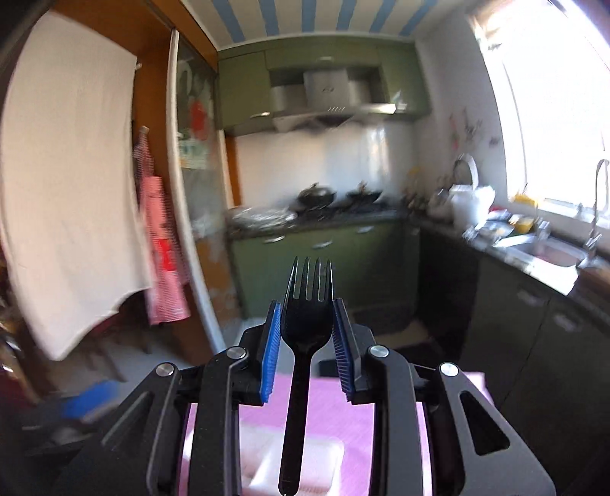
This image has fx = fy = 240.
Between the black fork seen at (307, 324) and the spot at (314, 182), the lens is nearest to the black fork seen at (307, 324).
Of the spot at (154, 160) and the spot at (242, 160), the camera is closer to the spot at (154, 160).
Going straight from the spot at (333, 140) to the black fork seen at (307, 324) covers 2.14 m.
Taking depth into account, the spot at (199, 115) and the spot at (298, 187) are 1.06 m apart.
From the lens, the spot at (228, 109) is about 1.53 m away.
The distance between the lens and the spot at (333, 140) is 1.96 m.
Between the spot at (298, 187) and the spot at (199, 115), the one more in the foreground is the spot at (199, 115).
